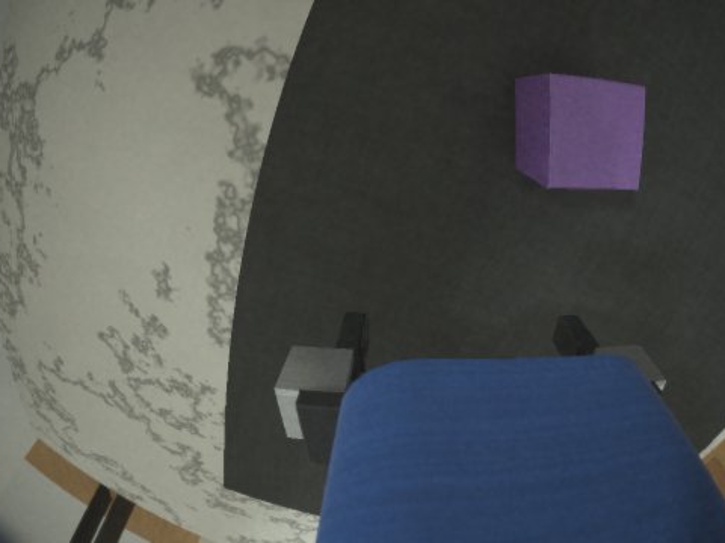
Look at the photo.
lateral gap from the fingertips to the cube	3.0 cm right
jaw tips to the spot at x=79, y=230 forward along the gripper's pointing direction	3.3 cm
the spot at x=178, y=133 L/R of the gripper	left
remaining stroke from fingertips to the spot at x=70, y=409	3.7 cm
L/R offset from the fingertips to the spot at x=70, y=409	34.2 cm left
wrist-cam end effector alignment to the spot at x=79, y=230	20.5 cm left, 3.0 cm up
